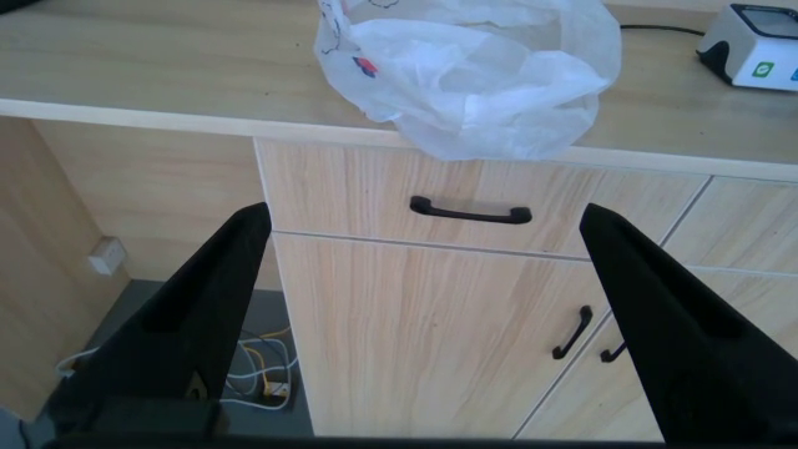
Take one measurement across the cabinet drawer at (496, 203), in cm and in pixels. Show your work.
Physical span ≈ 43.3 cm
Opposite edges: (266, 184), (675, 219)
Apparent span = √((675 - 266)² + (219 - 184)²) = 410 px
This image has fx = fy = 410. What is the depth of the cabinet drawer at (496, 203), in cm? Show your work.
Distance from the camera = focal length · physical span / apparent span = 410 · 43.3 / 410 = 43.3 cm
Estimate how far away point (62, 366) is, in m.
1.141
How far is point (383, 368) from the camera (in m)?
0.692
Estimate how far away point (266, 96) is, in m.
0.410
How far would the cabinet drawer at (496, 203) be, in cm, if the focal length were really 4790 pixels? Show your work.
Distance from the camera = focal length · physical span / apparent span = 4790 · 43.3 / 410 = 505.9 cm
